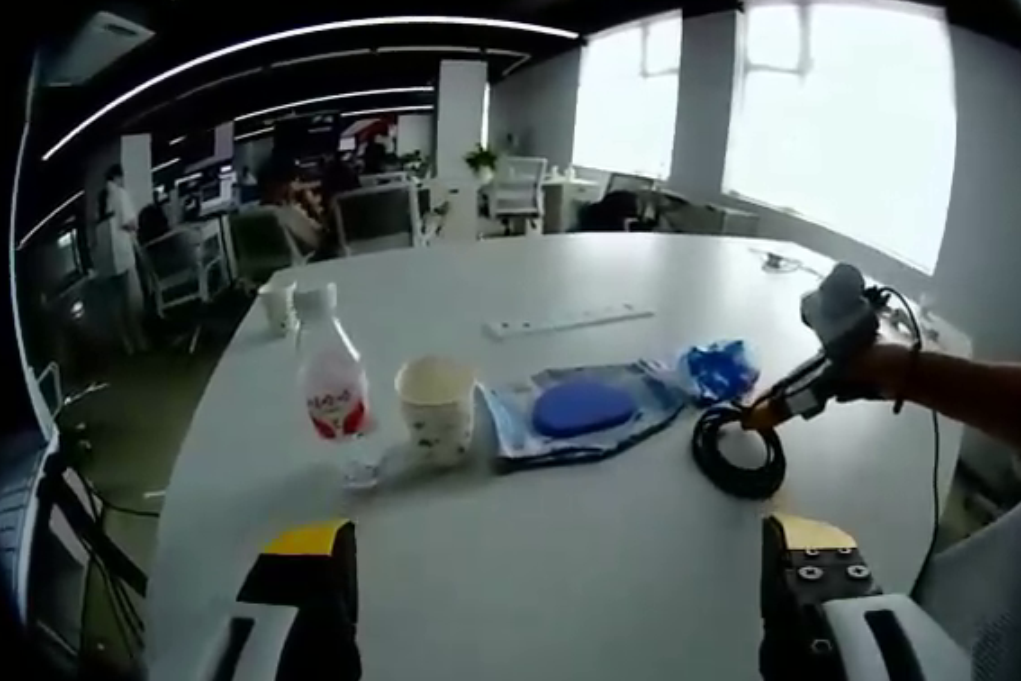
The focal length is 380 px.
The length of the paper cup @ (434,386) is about 0.094 m.
